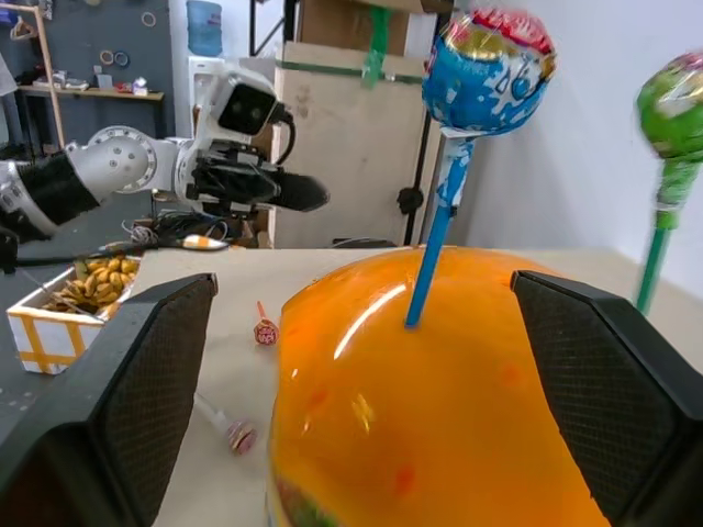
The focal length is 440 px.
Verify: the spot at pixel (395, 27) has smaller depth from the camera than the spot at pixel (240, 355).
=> no
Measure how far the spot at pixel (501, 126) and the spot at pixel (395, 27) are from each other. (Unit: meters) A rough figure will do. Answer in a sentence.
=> Measured point to point, the spot at pixel (501, 126) and the spot at pixel (395, 27) are 0.94 meters apart.
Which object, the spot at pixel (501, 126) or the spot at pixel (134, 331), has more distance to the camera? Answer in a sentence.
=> From the camera's viewpoint, the farther of the spot at pixel (501, 126) and the spot at pixel (134, 331) is the spot at pixel (501, 126).
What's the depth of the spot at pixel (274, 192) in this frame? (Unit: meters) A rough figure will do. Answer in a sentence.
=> Along the camera's viewing axis, the spot at pixel (274, 192) is 0.34 meters out.
